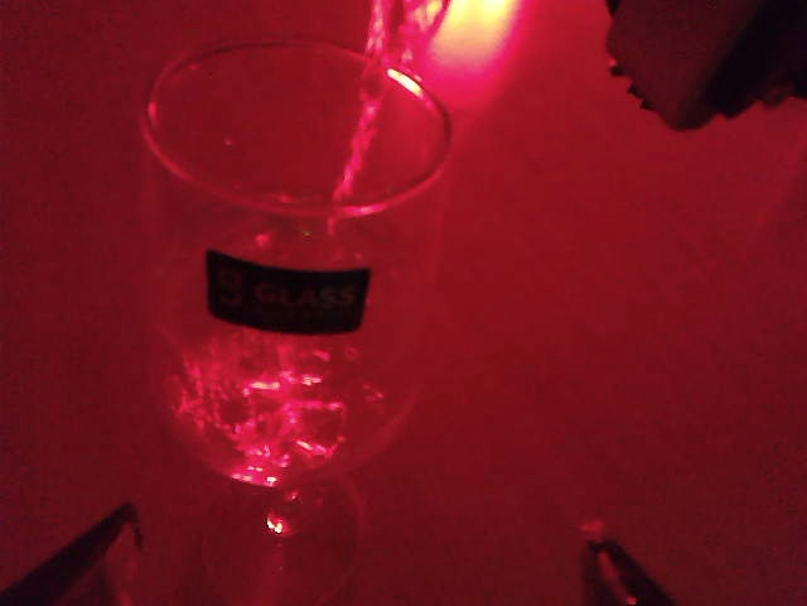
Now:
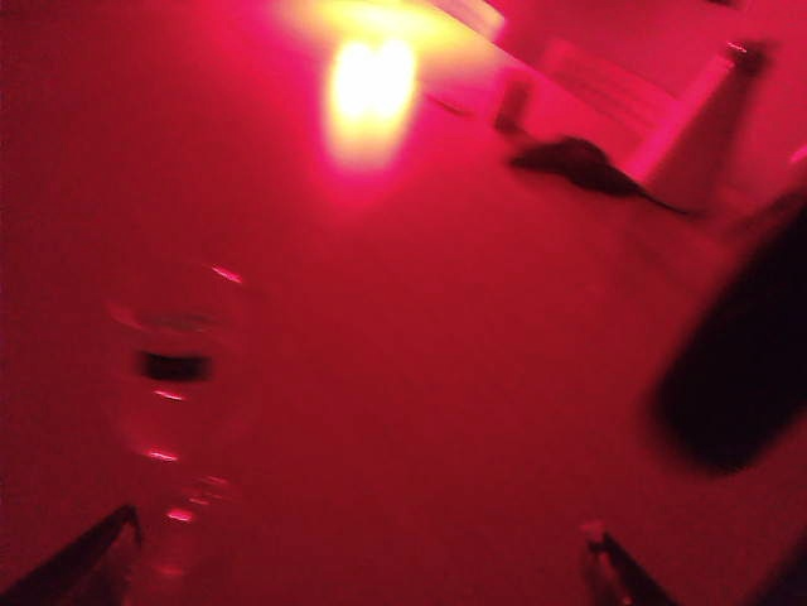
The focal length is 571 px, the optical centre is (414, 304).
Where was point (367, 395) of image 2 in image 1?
[519, 339]
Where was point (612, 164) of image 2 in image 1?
out of view
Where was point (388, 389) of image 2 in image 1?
[548, 332]
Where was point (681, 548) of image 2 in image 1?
out of view
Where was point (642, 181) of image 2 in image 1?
out of view
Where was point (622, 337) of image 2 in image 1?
out of view
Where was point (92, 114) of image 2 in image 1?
out of view
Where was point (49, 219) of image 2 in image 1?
[91, 74]
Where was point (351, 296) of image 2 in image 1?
[485, 196]
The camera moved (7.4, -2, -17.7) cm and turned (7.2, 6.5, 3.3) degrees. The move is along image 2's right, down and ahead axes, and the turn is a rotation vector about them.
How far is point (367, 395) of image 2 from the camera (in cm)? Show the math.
Match in image 1: (519, 339)
Lens distortion: small
Without the rotation = (519, 339) rotated by (-7.2, -6.5, -3.3) degrees = (458, 407)
Shift in x = 458 − 367 = 91 px
Pixels from centre = 458 − 414 = 44 px
Depth = (focal length × move right − pixels from centre × move ahead) ÷ shift = (571 × 7.4 − 44 × (-17.7)) ÷ 91 = (4225.4 − (-778.8)) ÷ 91 = 5004.2 ÷ 91 = 55.0 cm
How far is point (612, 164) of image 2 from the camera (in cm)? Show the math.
Match in image 1: out of view, so can't triangulate
Depth ≈ 107.7 cm
